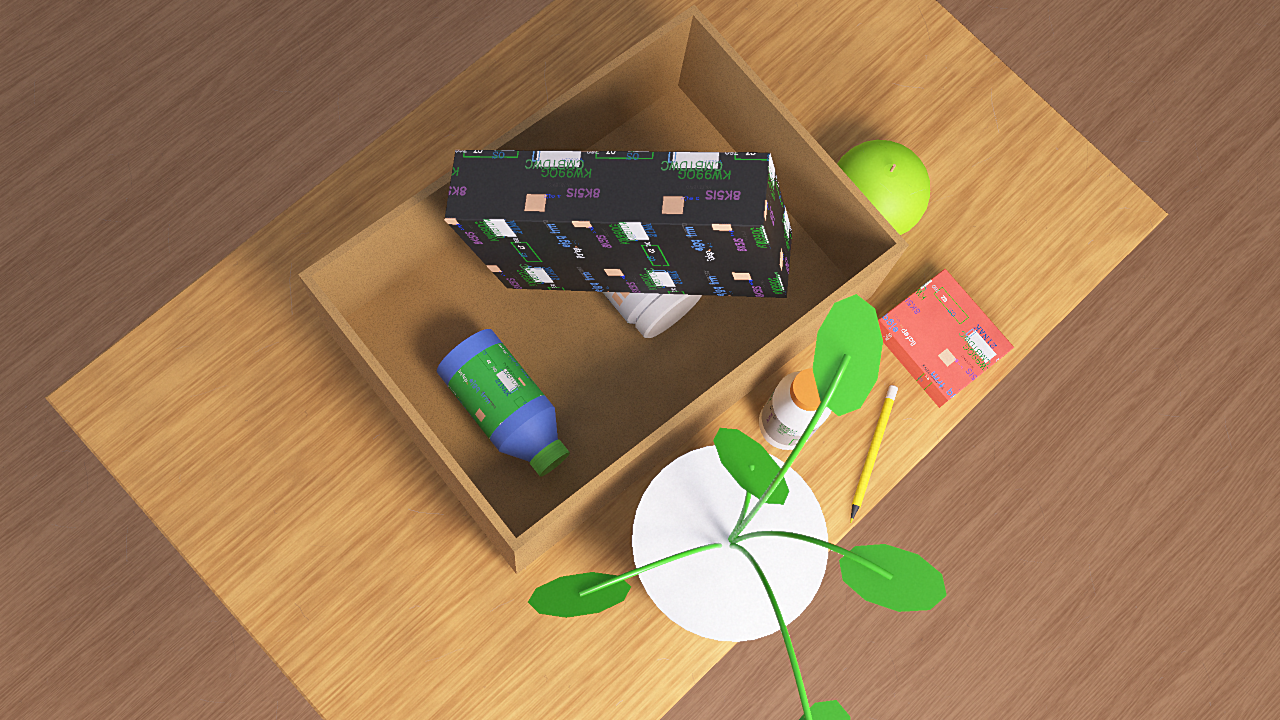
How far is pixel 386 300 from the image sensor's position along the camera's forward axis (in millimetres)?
1090

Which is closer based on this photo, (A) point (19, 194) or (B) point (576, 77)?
(B) point (576, 77)

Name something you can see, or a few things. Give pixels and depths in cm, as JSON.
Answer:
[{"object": "pen", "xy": [873, 450], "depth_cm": 108.1}]

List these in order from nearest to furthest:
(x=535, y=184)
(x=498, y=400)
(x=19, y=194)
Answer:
(x=535, y=184), (x=498, y=400), (x=19, y=194)

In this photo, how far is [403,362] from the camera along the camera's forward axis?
3.532 feet

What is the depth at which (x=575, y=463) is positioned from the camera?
41.87 inches

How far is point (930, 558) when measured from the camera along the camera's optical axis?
79.59 inches

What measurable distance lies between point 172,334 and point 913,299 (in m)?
0.609

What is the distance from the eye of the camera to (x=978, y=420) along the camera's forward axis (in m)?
2.091

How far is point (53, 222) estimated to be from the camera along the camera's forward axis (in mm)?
2067

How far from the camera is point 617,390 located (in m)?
1.084

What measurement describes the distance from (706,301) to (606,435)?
0.144m

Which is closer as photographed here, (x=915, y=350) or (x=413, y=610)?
(x=413, y=610)

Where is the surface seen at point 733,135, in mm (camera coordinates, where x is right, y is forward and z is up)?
(81, 1137, 193)

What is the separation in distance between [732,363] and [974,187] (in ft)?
0.906

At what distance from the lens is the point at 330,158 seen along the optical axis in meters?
2.134

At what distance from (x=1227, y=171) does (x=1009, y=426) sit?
24.37 inches

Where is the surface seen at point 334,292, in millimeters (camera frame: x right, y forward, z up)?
(-237, 1024, 52)
